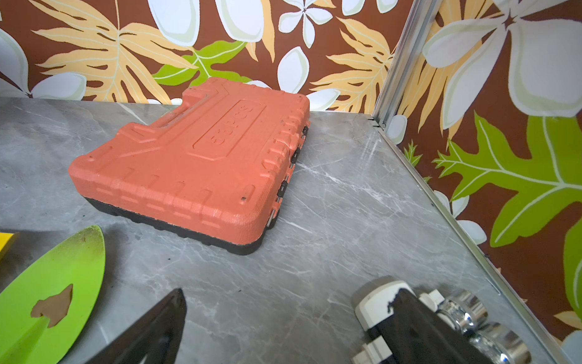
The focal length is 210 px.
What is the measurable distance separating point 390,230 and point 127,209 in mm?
274

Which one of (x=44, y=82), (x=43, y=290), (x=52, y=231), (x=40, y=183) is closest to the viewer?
(x=43, y=290)

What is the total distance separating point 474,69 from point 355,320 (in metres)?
0.356

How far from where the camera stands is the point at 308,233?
0.755 ft

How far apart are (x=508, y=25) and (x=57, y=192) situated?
56.8 cm

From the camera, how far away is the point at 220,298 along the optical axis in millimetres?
175

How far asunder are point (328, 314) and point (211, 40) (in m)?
0.436

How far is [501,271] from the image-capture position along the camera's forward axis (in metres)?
0.273

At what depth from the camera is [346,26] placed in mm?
392

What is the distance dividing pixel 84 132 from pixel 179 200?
0.901 feet

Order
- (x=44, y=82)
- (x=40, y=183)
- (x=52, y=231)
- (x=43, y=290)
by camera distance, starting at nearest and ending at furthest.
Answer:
1. (x=43, y=290)
2. (x=52, y=231)
3. (x=40, y=183)
4. (x=44, y=82)

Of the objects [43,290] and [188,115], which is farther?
[188,115]

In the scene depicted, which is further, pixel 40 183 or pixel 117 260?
pixel 40 183

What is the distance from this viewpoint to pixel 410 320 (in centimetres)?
8.4

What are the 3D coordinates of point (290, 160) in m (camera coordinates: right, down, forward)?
(0.000, -0.025, 0.257)

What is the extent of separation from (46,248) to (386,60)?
22.52 inches

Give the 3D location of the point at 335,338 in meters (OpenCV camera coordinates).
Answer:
(0.035, 0.115, 0.166)

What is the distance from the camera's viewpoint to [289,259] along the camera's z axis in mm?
207

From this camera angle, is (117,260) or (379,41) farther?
(379,41)

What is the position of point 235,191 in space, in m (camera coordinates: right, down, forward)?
(-0.049, 0.008, 0.184)

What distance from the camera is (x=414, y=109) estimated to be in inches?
16.74

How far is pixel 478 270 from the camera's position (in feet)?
0.728

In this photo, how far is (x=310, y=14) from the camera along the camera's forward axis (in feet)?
1.225
